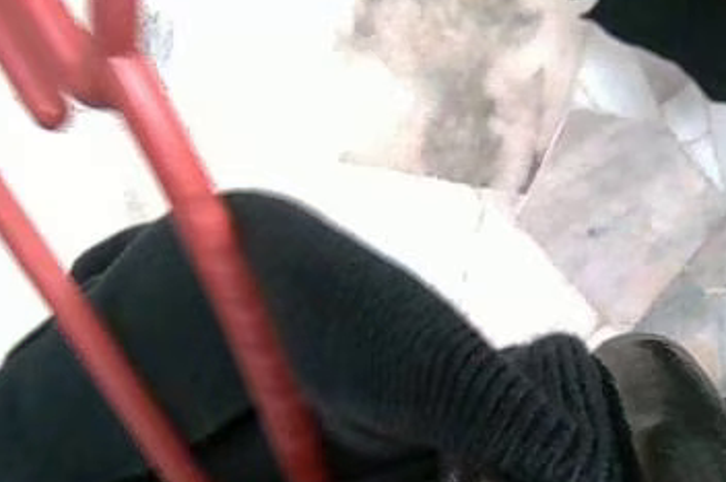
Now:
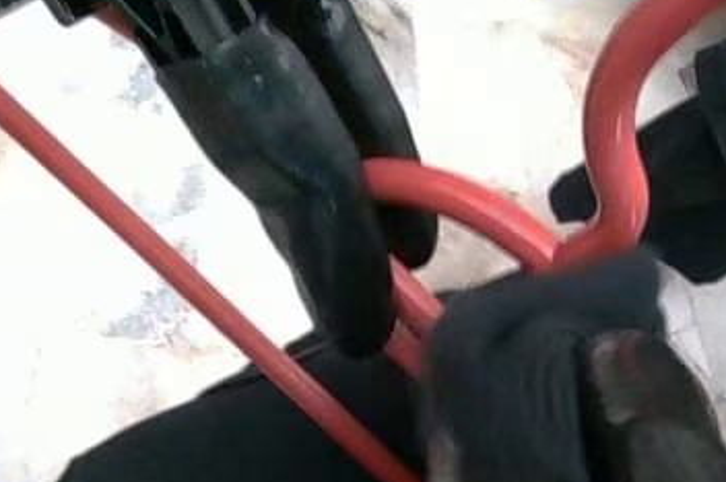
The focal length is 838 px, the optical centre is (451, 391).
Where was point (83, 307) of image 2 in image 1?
hidden
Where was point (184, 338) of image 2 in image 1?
hidden
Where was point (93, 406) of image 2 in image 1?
[69, 188]
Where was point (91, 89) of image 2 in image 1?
out of view
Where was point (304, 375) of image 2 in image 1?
moved
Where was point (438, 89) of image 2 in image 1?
out of view
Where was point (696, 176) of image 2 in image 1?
out of view
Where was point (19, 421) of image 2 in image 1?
out of view
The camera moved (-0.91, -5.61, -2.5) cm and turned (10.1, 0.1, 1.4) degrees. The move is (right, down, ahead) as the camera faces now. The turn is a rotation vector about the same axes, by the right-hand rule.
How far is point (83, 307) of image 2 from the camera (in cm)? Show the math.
Match in image 1: hidden, so can't triangulate
Depth ~ 83.0 cm
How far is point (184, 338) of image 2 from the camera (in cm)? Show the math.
Match in image 1: hidden, so can't triangulate
Depth ~ 86.4 cm
